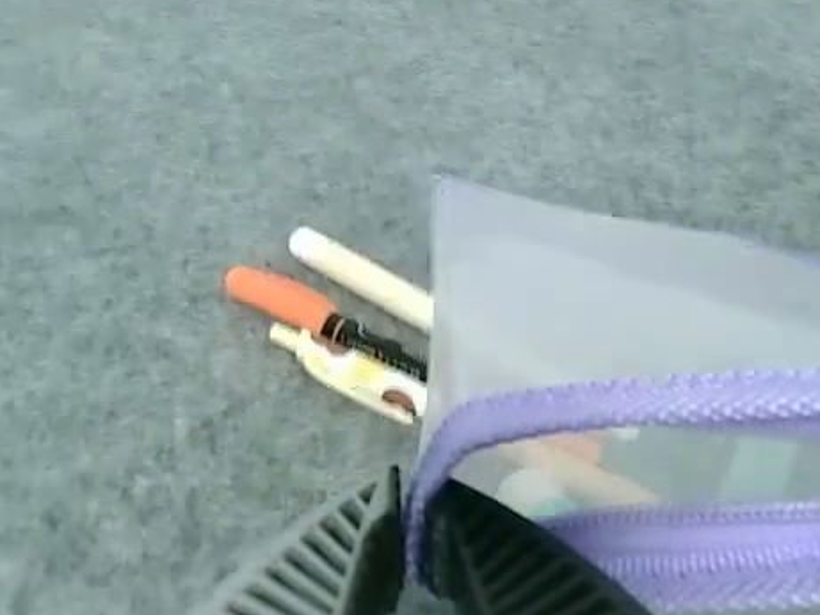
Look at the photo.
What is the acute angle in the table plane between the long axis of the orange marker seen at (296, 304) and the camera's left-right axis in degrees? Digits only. 32
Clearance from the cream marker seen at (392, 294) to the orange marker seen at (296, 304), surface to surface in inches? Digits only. 0.5
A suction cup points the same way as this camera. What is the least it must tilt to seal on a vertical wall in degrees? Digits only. 48
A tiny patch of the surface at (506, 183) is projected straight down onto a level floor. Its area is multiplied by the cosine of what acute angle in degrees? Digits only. 0
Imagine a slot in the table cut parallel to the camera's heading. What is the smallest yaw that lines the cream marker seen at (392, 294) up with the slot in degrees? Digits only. 60
